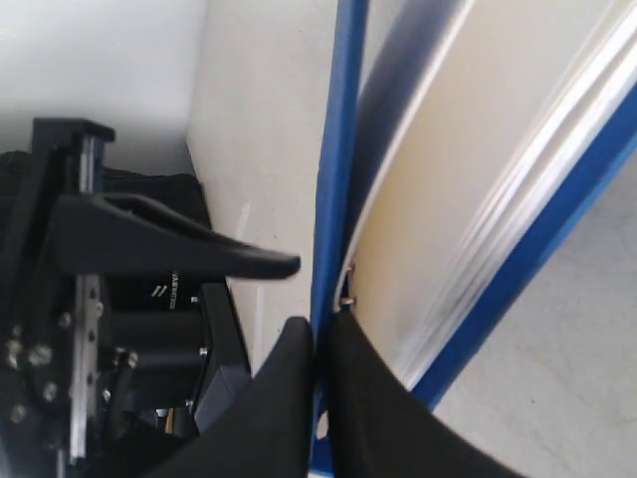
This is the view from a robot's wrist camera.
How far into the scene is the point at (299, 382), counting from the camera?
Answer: 0.086 m
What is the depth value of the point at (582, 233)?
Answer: 0.163 m
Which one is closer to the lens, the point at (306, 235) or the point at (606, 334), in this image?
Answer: the point at (606, 334)
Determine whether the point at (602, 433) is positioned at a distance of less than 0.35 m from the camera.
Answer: yes
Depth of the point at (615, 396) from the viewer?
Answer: 0.149 m
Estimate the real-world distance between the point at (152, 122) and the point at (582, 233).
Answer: 0.799 m
